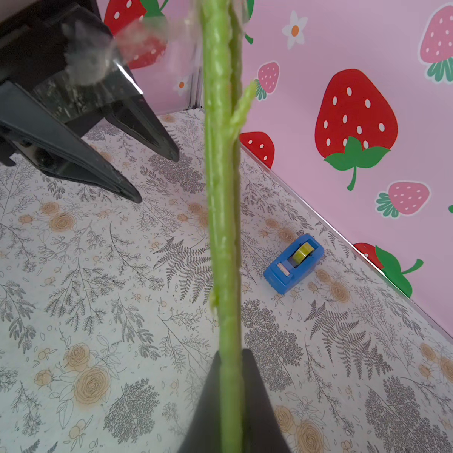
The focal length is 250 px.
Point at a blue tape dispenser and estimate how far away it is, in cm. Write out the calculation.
Position in the image: (295, 263)
Endpoints: (283, 252), (305, 275)
Apparent span = sqrt((305 - 283)^2 + (275 - 252)^2) = 32 px
Actual span: about 5.6 cm
Distance from the camera = focal length * actual span / apparent span = 250 * 5.6 / 32 = 43.8 cm
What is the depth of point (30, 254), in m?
0.40
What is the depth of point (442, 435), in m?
0.38
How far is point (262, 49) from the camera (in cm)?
62.1
